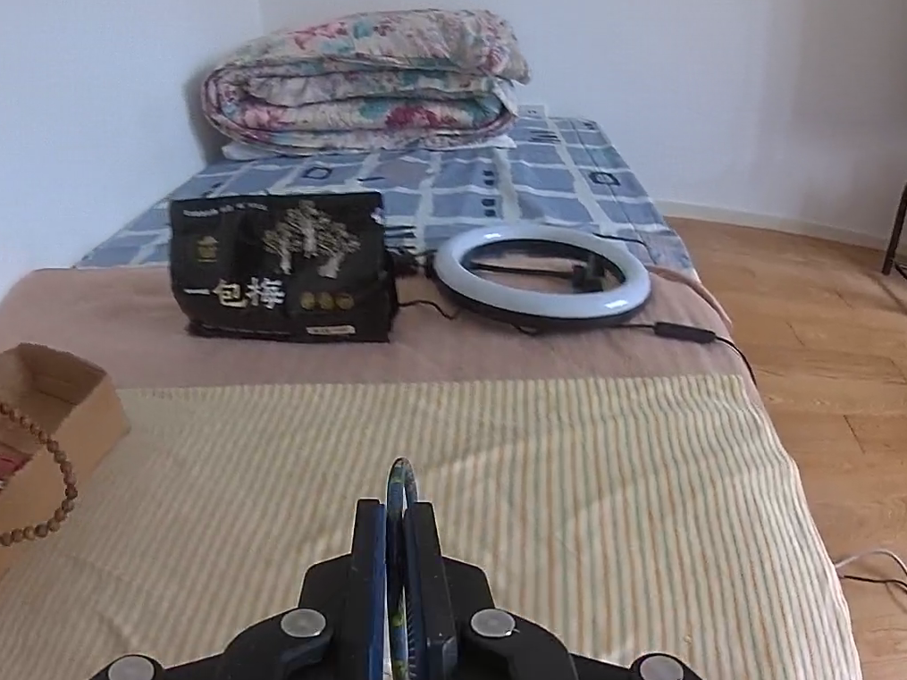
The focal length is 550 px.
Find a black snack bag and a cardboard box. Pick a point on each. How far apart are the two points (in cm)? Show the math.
Black snack bag: at (300, 267), depth ≈ 53.2 cm
Cardboard box: at (62, 391), depth ≈ 49.5 cm
Gap in the image plane ≈ 27.5 cm
Depth gap = 53.2 − 49.5 = 3.7 cm
Total distance = √(gap in the image plane² + depth gap²) = √(27.5² + 3.7²) = 27.7 cm
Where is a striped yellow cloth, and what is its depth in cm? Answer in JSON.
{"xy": [638, 516], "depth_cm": 34.8}
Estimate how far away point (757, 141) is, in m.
1.360
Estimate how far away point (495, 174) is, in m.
1.009
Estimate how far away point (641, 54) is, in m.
1.313
